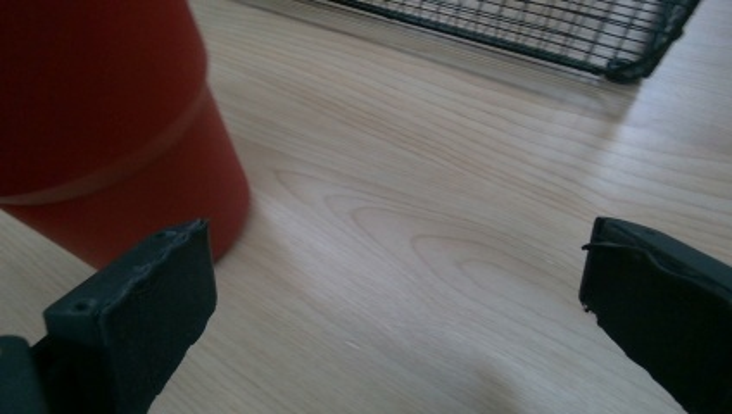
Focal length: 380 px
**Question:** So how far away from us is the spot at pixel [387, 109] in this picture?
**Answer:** approximately 8.3 inches

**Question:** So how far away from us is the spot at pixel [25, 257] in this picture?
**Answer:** approximately 6.5 inches

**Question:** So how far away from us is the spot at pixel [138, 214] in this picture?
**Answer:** approximately 4.4 inches

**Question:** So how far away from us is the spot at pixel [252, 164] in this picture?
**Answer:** approximately 7.5 inches

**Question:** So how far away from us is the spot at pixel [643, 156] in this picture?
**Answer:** approximately 7.1 inches

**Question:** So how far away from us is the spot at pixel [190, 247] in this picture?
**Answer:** approximately 3.2 inches

